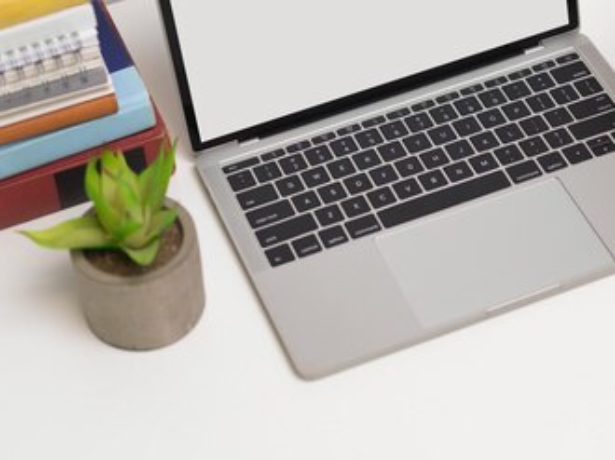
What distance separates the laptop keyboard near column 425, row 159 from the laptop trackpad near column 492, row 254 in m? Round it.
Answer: 0.1 m
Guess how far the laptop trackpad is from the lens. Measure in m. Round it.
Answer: 1.5 m
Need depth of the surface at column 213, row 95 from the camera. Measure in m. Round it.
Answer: 1.5 m
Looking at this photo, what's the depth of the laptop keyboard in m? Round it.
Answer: 1.5 m
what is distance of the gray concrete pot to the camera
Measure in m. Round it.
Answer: 1.4 m
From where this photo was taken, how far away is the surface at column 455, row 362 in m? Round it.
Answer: 1.4 m
